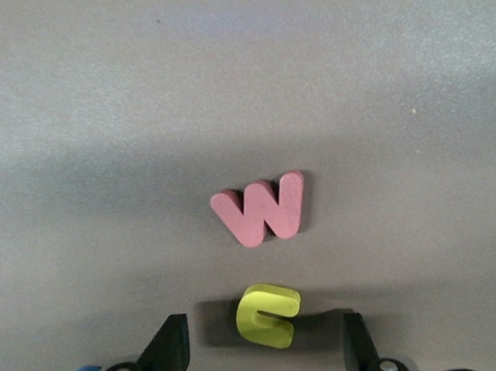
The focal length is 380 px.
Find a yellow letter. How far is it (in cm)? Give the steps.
Pixel: (263, 329)
Edge pixels: (260, 343), (273, 285)
Apparent size = √((273 − 260)² + (343 − 285)²) = 59 px
Real size ≈ 2.5 cm
Depth = focal length × real size ÷ apparent size = 380 × 2.5 ÷ 59 = 16.1 cm
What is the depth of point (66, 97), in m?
0.15
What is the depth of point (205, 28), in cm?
13.9
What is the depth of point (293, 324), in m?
0.16
